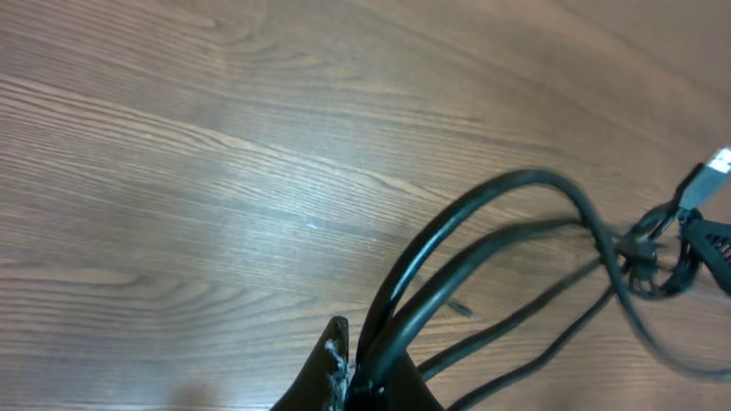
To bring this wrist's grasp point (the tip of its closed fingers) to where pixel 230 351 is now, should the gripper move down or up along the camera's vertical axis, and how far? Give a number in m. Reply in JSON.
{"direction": "down", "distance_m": 0.122}

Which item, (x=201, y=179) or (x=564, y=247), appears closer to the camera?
(x=201, y=179)

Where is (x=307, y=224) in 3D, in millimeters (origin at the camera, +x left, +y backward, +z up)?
(69, -438, -21)

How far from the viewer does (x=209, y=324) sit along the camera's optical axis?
0.39 m

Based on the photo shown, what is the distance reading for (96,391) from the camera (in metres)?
0.35

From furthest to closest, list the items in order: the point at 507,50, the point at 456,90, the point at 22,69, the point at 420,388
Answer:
the point at 507,50
the point at 456,90
the point at 22,69
the point at 420,388

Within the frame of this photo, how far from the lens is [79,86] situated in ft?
1.18

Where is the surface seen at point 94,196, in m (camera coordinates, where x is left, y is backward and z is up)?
(0.266, -0.358, 0.009)

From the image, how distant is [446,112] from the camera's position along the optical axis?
525 mm

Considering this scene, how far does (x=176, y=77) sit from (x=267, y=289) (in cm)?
25.0

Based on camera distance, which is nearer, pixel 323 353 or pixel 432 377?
pixel 323 353

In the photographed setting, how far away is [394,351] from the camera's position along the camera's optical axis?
73 mm

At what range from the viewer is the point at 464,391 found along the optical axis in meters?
0.51

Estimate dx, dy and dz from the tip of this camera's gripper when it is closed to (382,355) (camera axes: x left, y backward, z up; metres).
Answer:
(-0.004, 0.024, 0.005)

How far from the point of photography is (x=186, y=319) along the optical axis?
1.255 feet

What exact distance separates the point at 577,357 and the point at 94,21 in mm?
781

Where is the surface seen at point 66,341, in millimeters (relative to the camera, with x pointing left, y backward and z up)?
(280, -343, -127)

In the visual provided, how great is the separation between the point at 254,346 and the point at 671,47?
956 mm

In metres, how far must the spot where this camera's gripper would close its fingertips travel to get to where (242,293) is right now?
0.34

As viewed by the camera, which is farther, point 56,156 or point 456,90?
point 456,90

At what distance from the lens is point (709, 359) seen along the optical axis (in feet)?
2.40

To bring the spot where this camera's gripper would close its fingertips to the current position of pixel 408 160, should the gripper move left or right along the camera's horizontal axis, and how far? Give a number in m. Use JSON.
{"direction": "right", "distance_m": 0.056}

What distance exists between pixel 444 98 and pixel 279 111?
0.24m

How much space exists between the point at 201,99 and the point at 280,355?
0.972 ft

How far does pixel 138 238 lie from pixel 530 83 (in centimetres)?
58.8

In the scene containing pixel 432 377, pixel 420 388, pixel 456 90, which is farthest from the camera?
pixel 456 90

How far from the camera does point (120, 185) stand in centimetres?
36.7
